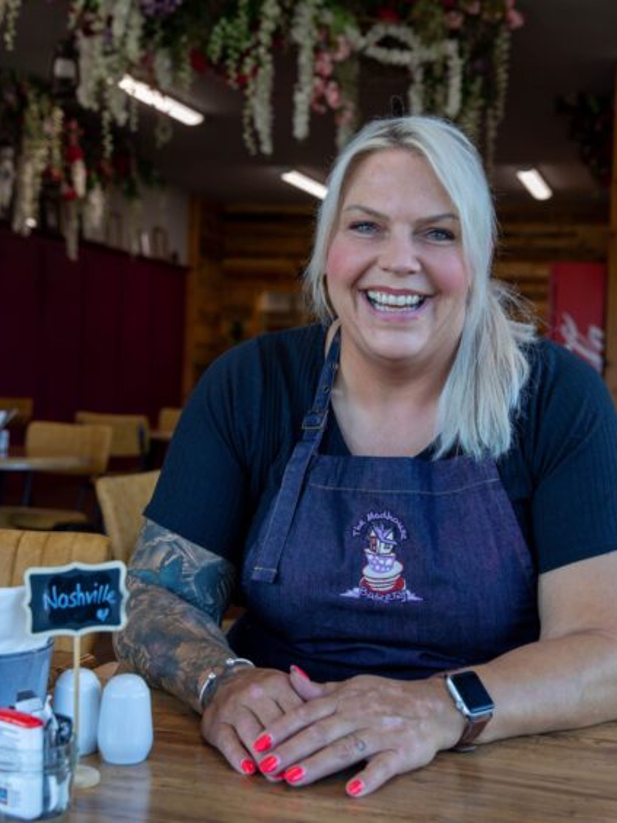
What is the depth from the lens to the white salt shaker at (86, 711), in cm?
120.1
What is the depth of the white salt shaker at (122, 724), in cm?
117.2
